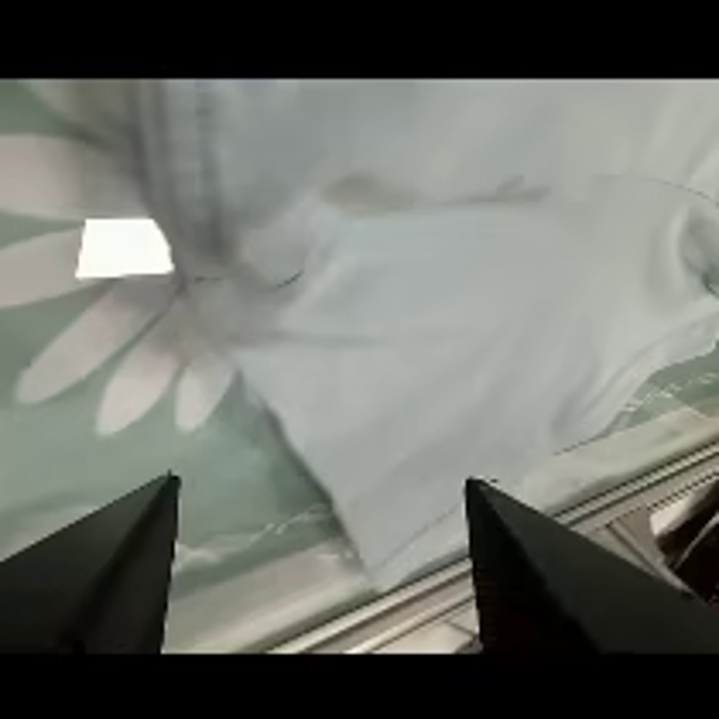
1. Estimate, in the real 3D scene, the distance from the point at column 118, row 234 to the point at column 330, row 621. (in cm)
Approx. 23.8 cm.
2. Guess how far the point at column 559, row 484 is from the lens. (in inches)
Approx. 16.5 in.
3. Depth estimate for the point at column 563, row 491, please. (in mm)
Approx. 428 mm.
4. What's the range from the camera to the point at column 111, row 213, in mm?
Approx. 161 mm.
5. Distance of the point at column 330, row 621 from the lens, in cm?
Approx. 35.5 cm.
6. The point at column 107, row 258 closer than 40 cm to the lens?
Yep.
